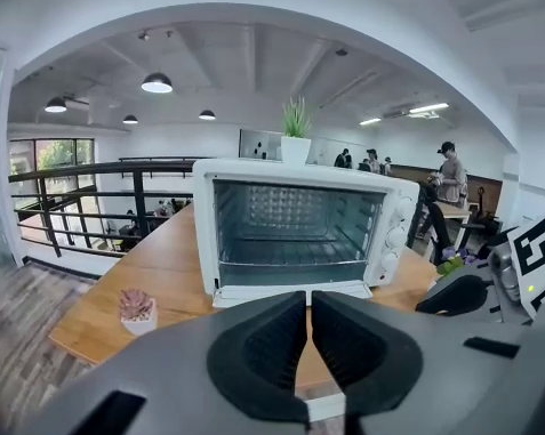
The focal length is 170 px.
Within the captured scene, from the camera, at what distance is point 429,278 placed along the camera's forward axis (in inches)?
14.86

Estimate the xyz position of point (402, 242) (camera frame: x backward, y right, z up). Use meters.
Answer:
(-0.299, 0.273, -0.058)

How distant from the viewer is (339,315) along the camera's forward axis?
0.074m

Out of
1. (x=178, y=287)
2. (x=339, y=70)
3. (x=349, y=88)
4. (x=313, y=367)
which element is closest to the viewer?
(x=313, y=367)

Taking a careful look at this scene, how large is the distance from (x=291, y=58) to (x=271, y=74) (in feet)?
3.152

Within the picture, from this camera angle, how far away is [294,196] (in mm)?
527

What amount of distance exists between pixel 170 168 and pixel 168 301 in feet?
3.363

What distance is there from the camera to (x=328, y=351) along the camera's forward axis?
0.083 m

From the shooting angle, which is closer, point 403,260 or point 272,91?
point 403,260

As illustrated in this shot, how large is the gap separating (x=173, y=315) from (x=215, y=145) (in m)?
6.029

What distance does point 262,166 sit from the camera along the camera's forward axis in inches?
9.93

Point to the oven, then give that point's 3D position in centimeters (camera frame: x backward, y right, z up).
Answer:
(303, 227), at (-56.4, 10.1, -3.5)

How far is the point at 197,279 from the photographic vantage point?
40.1 cm

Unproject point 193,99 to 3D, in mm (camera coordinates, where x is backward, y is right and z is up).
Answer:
(-4583, -2559, 3533)

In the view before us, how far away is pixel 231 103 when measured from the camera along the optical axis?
4916 mm

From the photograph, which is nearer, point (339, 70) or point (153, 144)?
point (339, 70)

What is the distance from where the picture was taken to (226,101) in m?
4.860

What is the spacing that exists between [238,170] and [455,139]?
5.852 m
